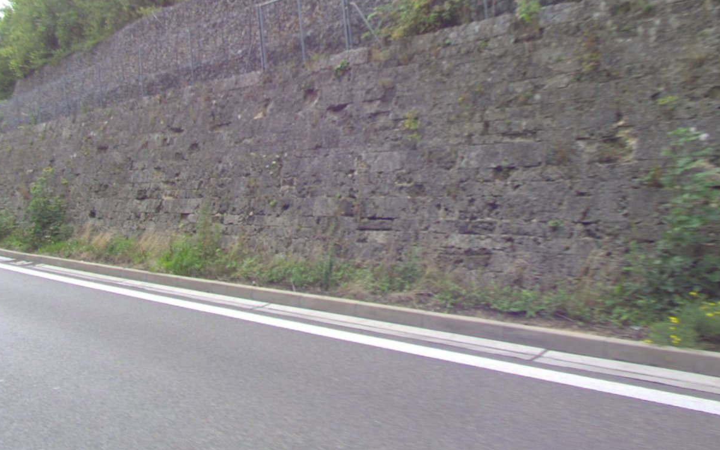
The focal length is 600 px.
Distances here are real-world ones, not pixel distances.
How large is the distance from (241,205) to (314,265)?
8.43ft

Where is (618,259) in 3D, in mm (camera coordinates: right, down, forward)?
(2797, 353, 6615)

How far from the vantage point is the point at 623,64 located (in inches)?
276

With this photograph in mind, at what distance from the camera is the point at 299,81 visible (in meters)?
10.6

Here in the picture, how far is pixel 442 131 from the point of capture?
8.43 metres

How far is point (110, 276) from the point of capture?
1163 cm

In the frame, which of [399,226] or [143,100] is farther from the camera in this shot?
[143,100]

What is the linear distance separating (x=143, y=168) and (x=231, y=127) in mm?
3251

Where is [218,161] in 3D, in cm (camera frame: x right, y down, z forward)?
(-282, -123, 1177)

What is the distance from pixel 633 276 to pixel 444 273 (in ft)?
7.38

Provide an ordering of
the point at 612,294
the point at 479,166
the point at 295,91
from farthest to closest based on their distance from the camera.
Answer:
the point at 295,91 > the point at 479,166 > the point at 612,294

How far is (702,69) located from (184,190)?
31.0 ft

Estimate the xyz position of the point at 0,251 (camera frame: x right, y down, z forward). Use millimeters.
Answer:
(-10399, 741, 17112)

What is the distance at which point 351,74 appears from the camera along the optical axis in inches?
387

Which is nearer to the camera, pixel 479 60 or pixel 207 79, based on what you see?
pixel 479 60

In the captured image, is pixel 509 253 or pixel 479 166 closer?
pixel 509 253

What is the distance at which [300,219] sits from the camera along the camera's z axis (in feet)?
32.3

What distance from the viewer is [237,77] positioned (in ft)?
39.5

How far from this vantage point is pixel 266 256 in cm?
1012

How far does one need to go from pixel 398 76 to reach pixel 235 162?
12.8 feet

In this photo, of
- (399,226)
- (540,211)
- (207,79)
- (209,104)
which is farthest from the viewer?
(207,79)

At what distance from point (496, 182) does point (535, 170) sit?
537mm

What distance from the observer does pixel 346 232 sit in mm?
9184
